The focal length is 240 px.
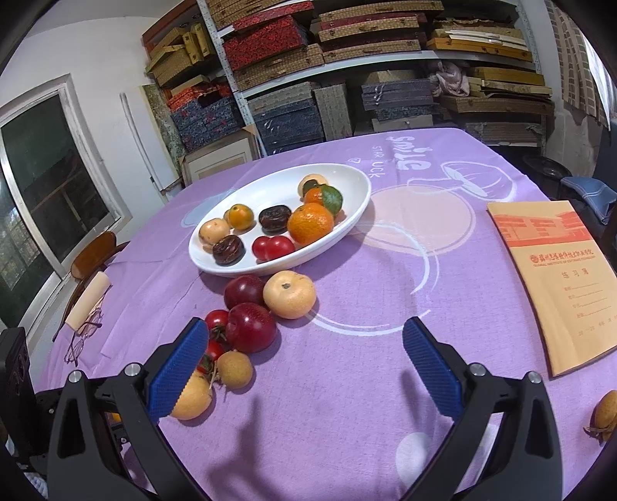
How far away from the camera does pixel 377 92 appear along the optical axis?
100.9cm

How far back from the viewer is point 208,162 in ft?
4.583

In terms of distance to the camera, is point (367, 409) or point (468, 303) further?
point (468, 303)

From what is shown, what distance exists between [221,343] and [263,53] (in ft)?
4.380

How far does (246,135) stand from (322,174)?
1137 mm

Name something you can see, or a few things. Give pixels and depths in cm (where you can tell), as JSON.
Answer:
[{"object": "purple tablecloth", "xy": [347, 366], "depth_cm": 15.2}, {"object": "orange exercise book", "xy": [559, 278]}]

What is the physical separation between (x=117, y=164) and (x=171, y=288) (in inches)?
54.66

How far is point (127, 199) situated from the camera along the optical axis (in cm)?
115.7

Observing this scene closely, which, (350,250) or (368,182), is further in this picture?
(368,182)

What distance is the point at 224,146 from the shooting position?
4.339 ft

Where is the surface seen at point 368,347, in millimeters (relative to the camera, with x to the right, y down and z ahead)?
(46, 68, 159)

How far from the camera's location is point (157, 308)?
0.884ft

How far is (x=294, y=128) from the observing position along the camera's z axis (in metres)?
1.269

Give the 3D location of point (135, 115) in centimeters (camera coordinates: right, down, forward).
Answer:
(-114.2, -93.2, 107.2)

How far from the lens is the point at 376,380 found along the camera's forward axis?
137mm

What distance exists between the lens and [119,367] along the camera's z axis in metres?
0.201

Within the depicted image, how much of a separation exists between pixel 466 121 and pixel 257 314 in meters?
1.386

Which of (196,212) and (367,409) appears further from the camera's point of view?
(196,212)
